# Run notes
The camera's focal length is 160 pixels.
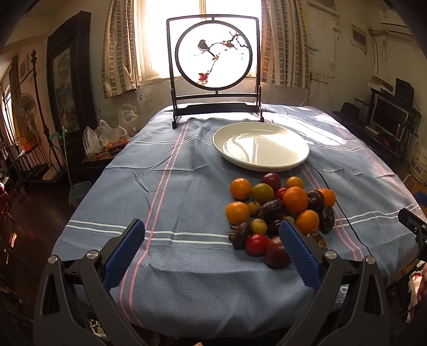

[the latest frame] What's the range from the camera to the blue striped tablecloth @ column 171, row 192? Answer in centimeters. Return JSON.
{"value_cm": 31.4}
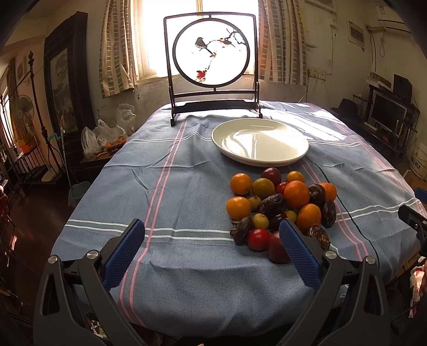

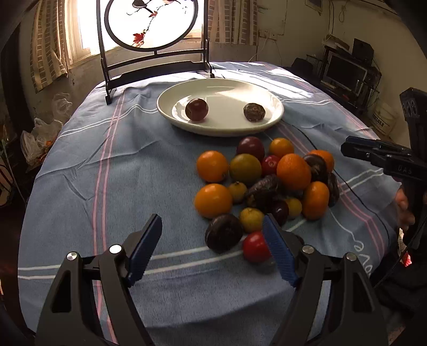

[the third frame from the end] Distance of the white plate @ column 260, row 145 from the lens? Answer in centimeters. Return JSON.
{"value_cm": 43.7}
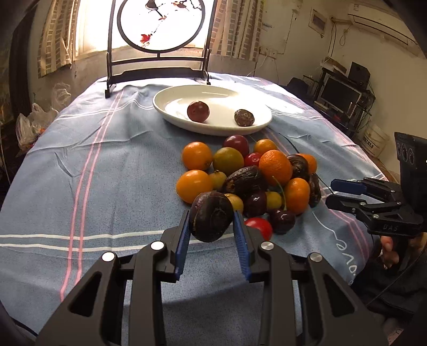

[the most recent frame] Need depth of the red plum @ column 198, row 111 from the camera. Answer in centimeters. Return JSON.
{"value_cm": 27.7}
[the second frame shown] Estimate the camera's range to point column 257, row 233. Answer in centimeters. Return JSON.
{"value_cm": 19.8}
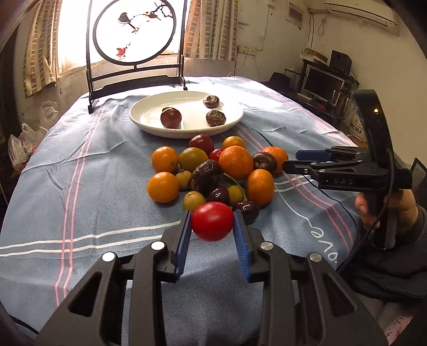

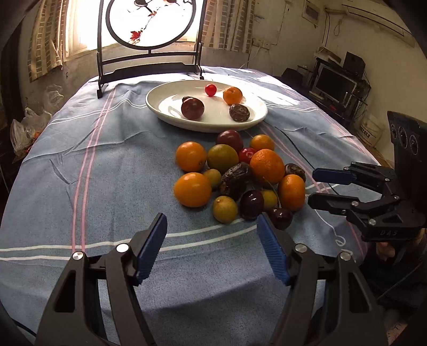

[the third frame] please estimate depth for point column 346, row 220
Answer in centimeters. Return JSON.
{"value_cm": 15.5}
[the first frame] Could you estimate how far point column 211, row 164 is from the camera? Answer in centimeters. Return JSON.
{"value_cm": 36.5}
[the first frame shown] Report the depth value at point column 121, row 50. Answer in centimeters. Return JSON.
{"value_cm": 85.5}
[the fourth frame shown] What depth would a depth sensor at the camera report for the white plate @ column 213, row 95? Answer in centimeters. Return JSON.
{"value_cm": 41.1}
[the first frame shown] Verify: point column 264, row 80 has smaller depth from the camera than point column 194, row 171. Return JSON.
{"value": false}
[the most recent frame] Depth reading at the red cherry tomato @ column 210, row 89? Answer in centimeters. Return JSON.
{"value_cm": 37.7}
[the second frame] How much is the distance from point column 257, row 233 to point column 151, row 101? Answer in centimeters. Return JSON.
{"value_cm": 140.9}
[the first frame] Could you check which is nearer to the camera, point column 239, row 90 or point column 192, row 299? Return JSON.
{"value": "point column 192, row 299"}
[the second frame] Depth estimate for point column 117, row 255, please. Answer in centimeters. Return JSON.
{"value_cm": 6.9}
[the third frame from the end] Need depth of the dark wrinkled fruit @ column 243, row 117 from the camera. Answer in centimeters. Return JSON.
{"value_cm": 30.2}
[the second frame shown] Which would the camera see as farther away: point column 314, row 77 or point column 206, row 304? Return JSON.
{"value": "point column 314, row 77"}
